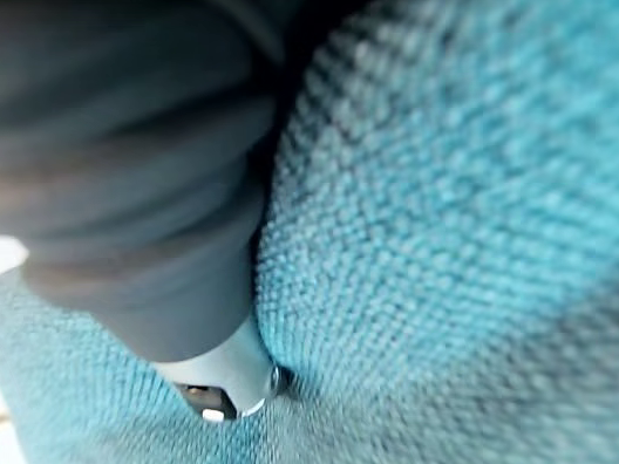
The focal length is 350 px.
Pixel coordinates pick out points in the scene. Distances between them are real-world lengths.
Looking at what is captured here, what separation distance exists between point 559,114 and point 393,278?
3.3cm

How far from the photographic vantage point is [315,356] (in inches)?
3.16

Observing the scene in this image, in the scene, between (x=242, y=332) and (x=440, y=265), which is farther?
(x=242, y=332)

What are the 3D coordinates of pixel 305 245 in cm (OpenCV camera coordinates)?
(-0.1, 0.3, 7.1)

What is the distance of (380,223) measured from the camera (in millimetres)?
62

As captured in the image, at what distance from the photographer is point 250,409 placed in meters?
0.090

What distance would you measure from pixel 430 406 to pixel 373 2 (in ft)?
0.232

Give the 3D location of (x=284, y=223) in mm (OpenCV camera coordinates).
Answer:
(-5, -2, 72)

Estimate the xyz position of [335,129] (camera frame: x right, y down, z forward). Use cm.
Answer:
(0.5, -1.8, 6.5)

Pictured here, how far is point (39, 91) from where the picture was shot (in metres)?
0.046

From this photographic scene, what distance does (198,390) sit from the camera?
81 mm

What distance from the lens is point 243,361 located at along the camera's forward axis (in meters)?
0.083

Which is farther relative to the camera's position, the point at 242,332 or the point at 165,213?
the point at 242,332

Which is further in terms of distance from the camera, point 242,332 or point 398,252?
point 242,332

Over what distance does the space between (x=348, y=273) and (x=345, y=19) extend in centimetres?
4.5

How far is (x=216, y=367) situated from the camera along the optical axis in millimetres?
79

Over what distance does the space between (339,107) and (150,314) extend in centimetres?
5.1

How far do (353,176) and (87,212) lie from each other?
0.044 m

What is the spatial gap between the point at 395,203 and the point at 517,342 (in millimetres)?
29

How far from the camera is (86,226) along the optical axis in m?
0.055

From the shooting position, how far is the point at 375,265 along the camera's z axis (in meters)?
0.064
